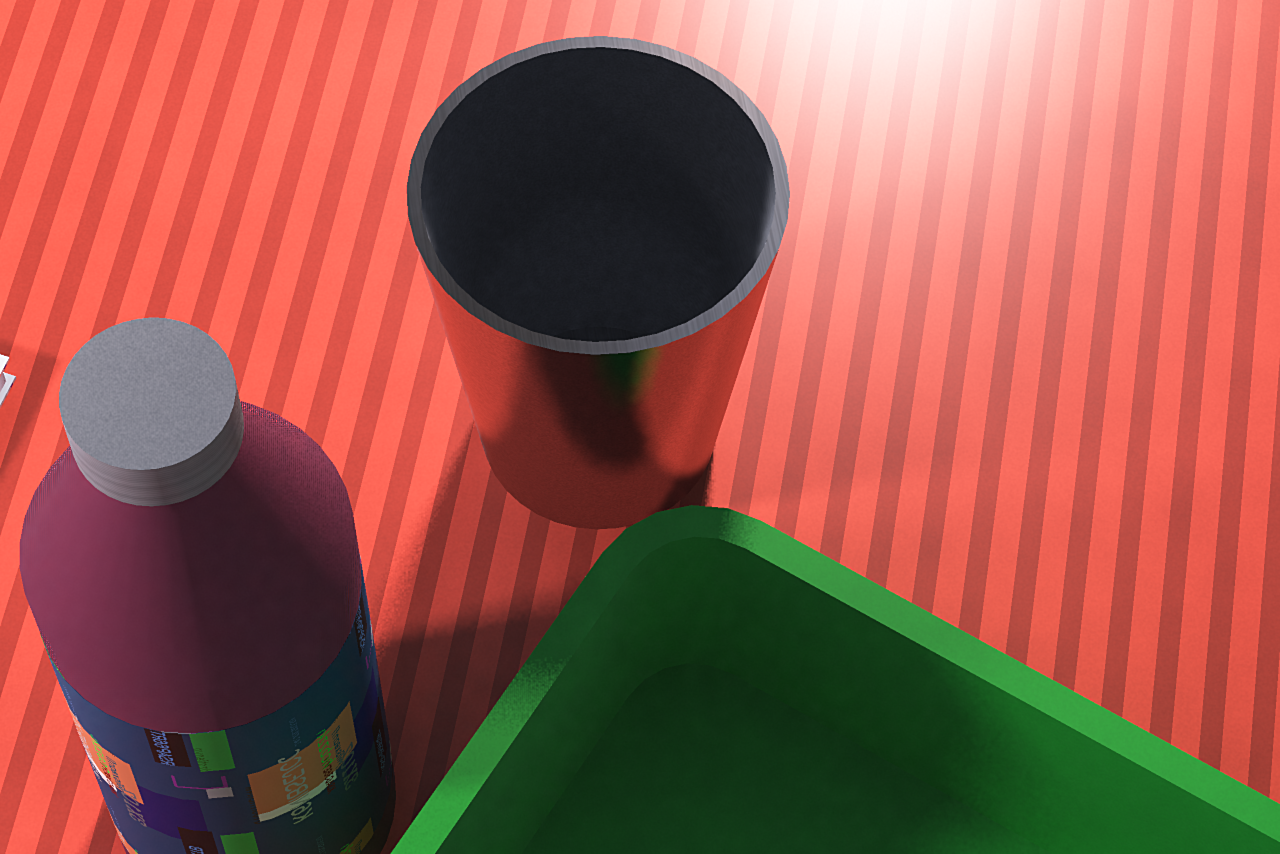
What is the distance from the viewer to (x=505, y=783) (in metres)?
0.600

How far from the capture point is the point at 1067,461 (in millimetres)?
697

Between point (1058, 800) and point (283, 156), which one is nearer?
point (1058, 800)

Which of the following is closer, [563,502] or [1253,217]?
[563,502]

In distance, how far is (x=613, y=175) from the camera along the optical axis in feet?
2.182

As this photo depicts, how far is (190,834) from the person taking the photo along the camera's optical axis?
1.932 feet

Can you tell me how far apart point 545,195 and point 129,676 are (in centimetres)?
18.5

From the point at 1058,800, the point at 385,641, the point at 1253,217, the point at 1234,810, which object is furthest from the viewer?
the point at 1253,217

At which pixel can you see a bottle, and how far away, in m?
[206, 609], 0.518 m

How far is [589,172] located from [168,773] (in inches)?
7.09

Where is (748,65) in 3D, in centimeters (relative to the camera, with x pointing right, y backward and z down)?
(2.8, -75.4, -9.4)

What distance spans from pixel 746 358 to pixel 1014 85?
0.356 ft

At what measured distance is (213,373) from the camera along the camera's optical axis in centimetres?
49.7

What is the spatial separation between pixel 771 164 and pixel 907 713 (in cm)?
12.2

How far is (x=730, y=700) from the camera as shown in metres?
0.662

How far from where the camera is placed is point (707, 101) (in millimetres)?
633

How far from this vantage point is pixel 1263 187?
0.737 metres

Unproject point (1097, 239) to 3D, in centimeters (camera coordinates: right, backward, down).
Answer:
(11.4, -72.9, -4.7)
